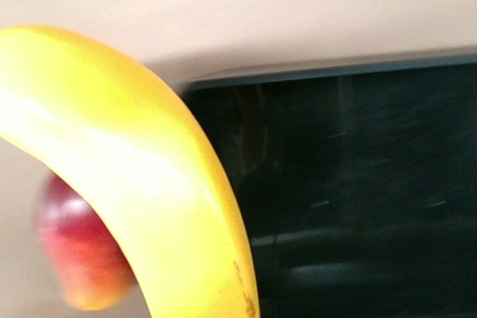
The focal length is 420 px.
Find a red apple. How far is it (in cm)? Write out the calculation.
Location: (93, 269)
Edges: (45, 188), (110, 304)
Apparent size = sqrt((110 - 45)^2 + (304 - 188)^2) = 133 px
Actual size: about 9.6 cm
Depth = focal length * actual size / apparent size = 420 * 9.6 / 133 = 30.3 cm
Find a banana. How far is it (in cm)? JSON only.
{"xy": [81, 106], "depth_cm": 9.0}
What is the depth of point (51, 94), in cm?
9.0
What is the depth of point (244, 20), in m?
0.269
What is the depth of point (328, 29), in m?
0.269
